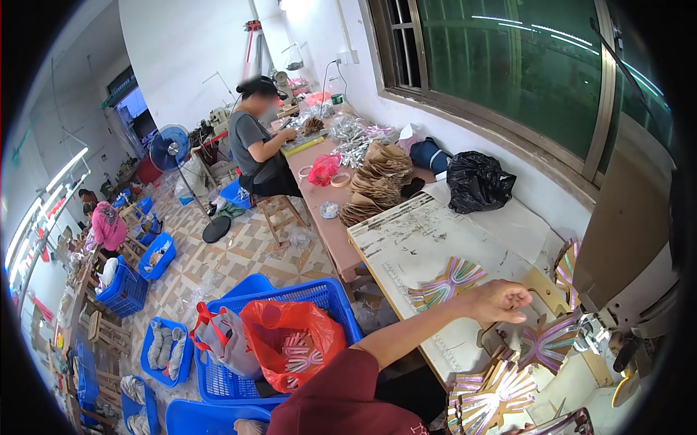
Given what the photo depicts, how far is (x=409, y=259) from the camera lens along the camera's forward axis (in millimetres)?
521

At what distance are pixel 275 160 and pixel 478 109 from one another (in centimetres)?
115.9

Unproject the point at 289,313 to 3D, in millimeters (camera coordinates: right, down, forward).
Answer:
(-164, 265, 587)

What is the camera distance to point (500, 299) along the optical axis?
24.9 cm

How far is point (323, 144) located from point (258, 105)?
18.91 inches

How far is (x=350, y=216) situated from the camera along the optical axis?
0.715 metres

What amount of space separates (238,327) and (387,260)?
488 millimetres

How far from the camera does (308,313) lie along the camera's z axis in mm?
617

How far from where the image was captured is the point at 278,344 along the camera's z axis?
0.695 meters

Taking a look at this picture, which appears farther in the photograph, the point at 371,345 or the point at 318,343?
the point at 318,343

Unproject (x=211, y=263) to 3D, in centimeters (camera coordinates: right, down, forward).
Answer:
(-119.3, 37.8, 168.7)

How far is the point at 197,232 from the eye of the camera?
2077 mm

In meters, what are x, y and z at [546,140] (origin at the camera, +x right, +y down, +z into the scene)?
(0.598, -0.241, 0.429)

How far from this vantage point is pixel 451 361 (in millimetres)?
331

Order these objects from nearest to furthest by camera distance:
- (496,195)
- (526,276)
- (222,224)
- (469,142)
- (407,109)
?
(526,276) < (496,195) < (469,142) < (407,109) < (222,224)

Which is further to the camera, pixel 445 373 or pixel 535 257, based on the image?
pixel 535 257

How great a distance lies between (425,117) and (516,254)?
0.694 m

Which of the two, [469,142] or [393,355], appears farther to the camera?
[469,142]

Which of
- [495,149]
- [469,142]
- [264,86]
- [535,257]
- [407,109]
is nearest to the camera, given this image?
[535,257]

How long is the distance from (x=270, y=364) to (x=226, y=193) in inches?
84.87

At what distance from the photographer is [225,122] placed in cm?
200.0

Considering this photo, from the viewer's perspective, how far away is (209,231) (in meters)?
1.990

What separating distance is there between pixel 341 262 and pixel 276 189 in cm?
87.7
